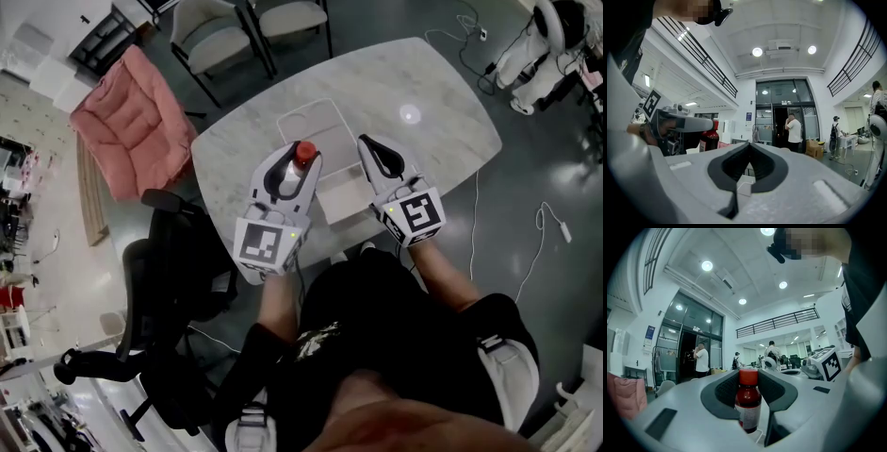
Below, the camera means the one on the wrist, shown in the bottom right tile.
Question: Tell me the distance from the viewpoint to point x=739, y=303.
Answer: The camera is 560.8 cm from point x=739, y=303.

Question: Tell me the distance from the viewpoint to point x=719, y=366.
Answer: The camera is 400.3 cm from point x=719, y=366.

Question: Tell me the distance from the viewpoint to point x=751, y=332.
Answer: The camera is 525.6 cm from point x=751, y=332.

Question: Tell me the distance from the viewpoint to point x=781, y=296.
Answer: The camera is 478.4 cm from point x=781, y=296.

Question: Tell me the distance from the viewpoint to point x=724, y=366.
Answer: The camera is 406.3 cm from point x=724, y=366.

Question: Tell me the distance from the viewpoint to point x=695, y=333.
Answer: The camera is 299.7 cm from point x=695, y=333.

